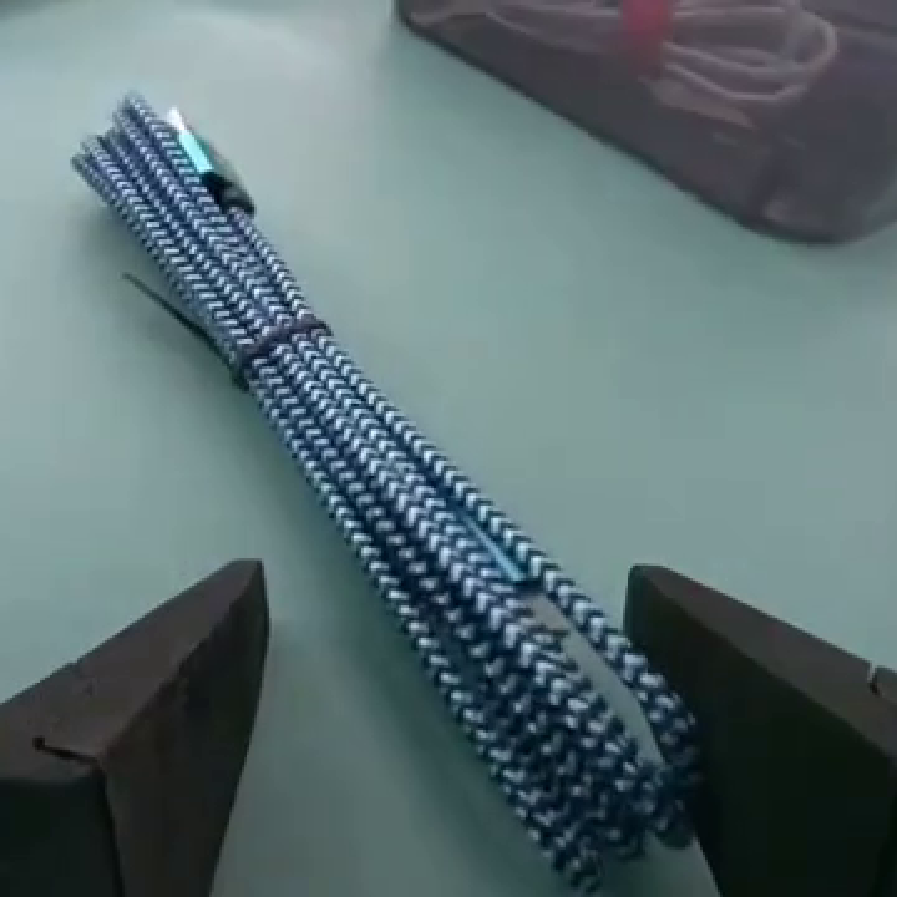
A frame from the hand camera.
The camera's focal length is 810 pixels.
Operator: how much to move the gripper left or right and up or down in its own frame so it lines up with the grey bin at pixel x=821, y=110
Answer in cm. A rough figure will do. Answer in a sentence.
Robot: In the tool frame, pointing the fingers straight at the grey bin at pixel x=821, y=110 calls for a shift of 10 centimeters right and 7 centimeters up.
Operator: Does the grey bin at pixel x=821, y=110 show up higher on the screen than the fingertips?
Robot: Yes.
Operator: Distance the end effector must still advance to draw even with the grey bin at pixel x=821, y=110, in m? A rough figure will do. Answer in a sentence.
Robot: The forward distance from the fingertips along the gripper's pointing direction to the grey bin at pixel x=821, y=110 is 0.11 meters.
